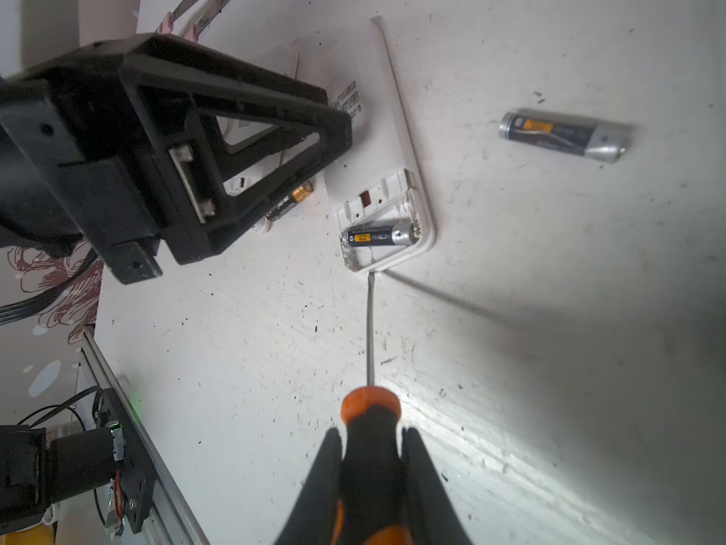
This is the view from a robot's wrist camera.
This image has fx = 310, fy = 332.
[request] Looking at this photo, is the surface at 117,453 farther from the camera than the surface at 600,20? Answer yes or no.
[reply] Yes.
[request] How much deeper does the surface at 519,499 sit in the image than the surface at 722,515? Answer in cm.
[reply] Around 3.3 cm.
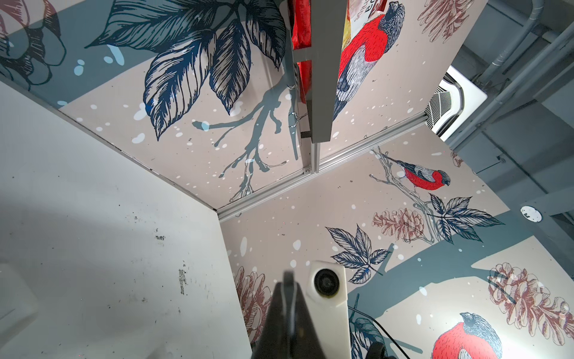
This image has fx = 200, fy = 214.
[request] Looking at this photo, is the surface at 314,167 farther from the camera than the surface at 157,137? Answer yes or no.
[reply] Yes.
[request] How much deeper does the surface at 368,216 sit in the image than the surface at 233,24? Answer in cm.
[reply] Around 41.1 cm.
